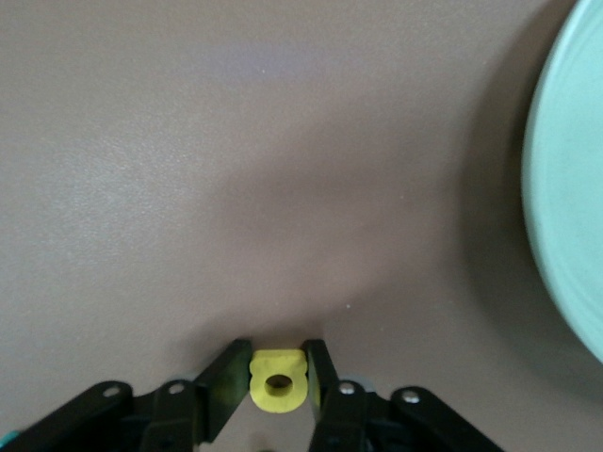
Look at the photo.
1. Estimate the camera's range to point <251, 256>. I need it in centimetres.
approx. 15.1 centimetres
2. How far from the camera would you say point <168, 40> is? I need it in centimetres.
approx. 13.9 centimetres
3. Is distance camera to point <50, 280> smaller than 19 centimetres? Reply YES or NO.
YES
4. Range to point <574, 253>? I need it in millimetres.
approx. 146 millimetres
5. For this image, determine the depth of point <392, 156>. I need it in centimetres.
approx. 14.7 centimetres
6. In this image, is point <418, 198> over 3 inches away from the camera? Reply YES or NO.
YES
